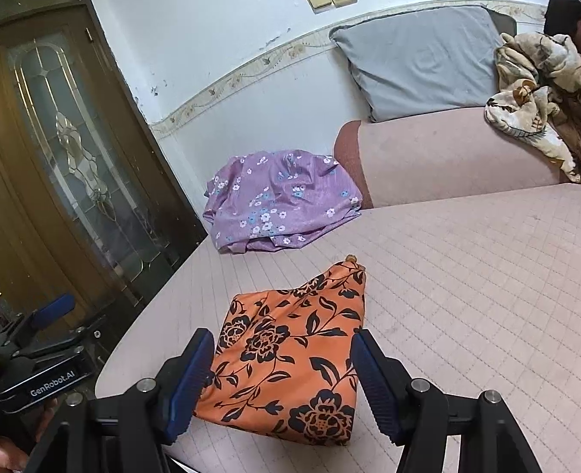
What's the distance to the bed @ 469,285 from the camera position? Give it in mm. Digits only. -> 348
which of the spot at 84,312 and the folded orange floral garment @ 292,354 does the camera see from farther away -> spot at 84,312
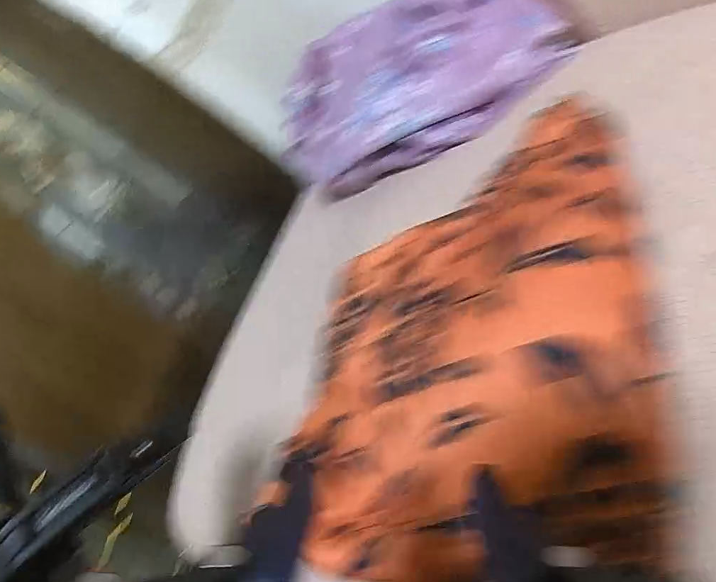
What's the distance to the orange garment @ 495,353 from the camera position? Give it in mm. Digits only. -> 189
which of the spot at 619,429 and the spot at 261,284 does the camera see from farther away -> spot at 261,284
